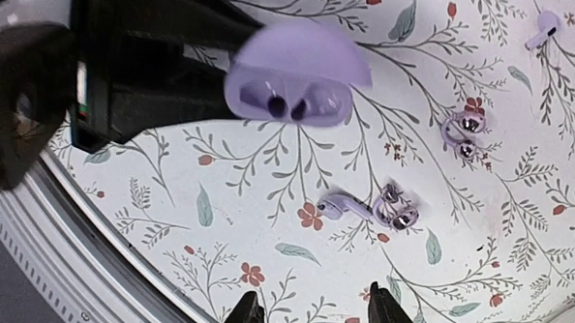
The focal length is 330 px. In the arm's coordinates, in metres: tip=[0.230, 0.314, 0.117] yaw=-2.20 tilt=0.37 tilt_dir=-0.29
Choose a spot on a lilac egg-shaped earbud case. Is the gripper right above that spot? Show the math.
Lilac egg-shaped earbud case: pixel (291, 74)
Going straight down, the gripper lands at: (336, 203)
Error right in the image ~ -0.009 m
Error up in the image ~ 0.072 m
Image right, in the arm's axes = (cos(yaw), sin(yaw)) = (cos(-2.20), sin(-2.20)) = (-0.589, -0.808)
Image up, in the arm's axes = (-sin(yaw), cos(yaw)) = (0.808, -0.589)
Move = error right * image right + error up * image up = -0.009 * (-0.589, -0.808) + 0.072 * (0.808, -0.589) = (0.063, -0.035) m
Target = tip + move = (0.230, 0.314) + (0.063, -0.035) = (0.293, 0.279) m
Length of the move = sqrt(0.063**2 + (-0.035)**2) = 0.072 m
Lined up (within 0.02 m)? 0.072 >= 0.02, so no
